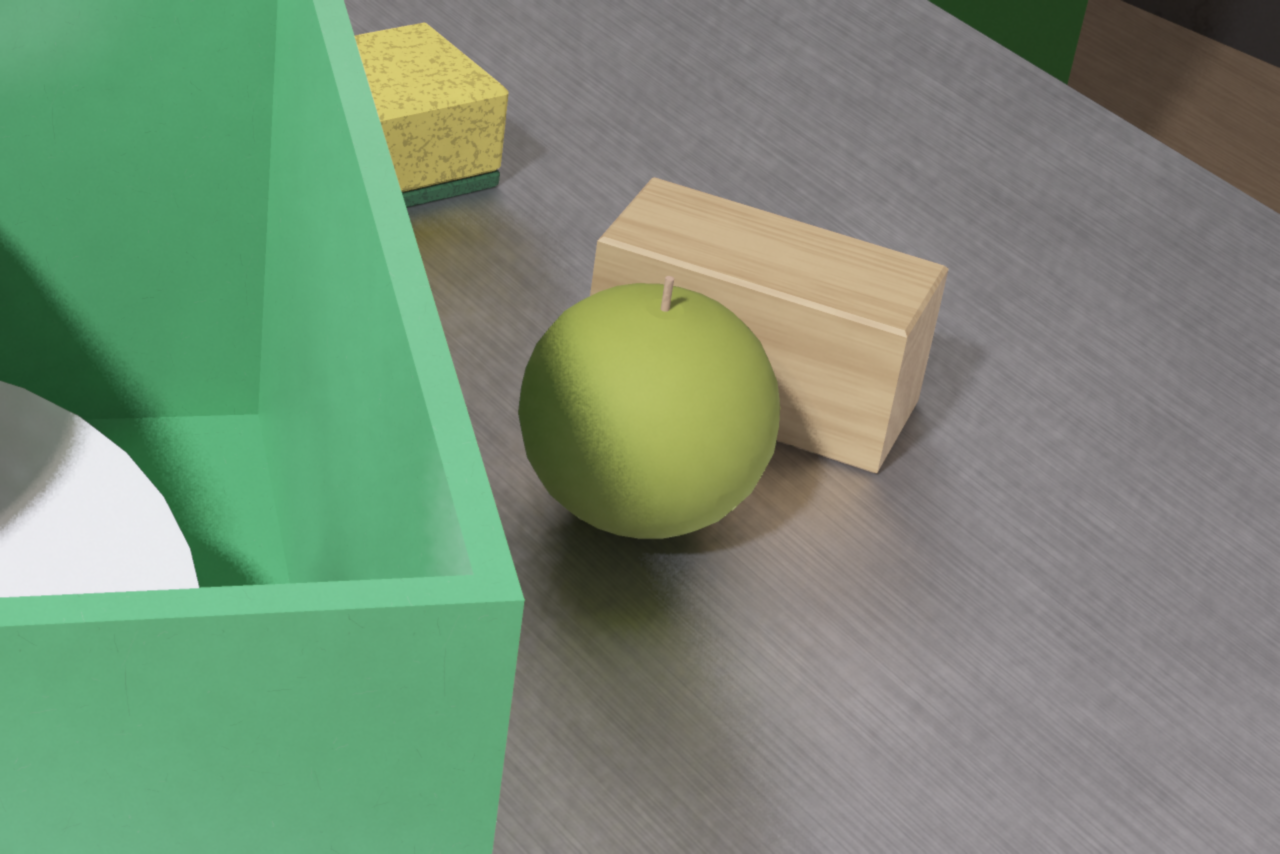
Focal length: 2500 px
In terms of distance from the camera, does the block located at (800, 306) exceed the surface at (479, 156)?
A: Yes
B: No
Answer:
B
Is the surface at (504, 711) in front of the surface at (847, 42), as seen from the camera?
A: No
B: Yes
Answer:
B
Find how much deeper the surface at (454, 223) is than the surface at (557, 762) in this image.
A: 8.5 inches
B: 4.9 inches
C: 14.6 inches
Answer:
A
I need the actual distance from the surface at (692, 286) to the block located at (800, 306), not the on-screen one.
A: 0.7 inches
B: 0.3 inches
C: 1.4 inches
Answer:
C
